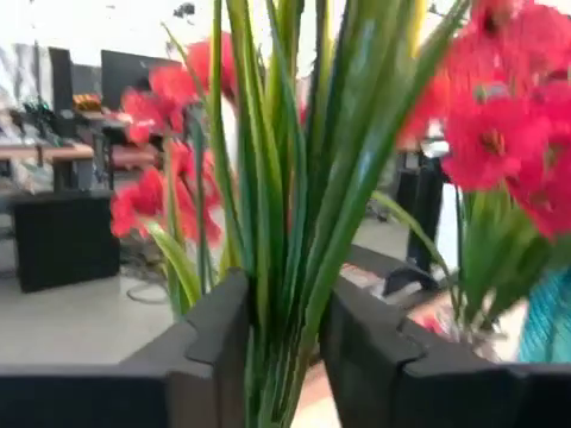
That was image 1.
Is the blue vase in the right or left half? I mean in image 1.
right

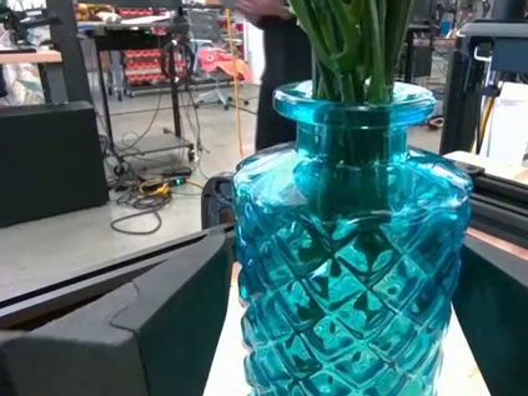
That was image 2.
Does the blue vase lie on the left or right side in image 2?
right

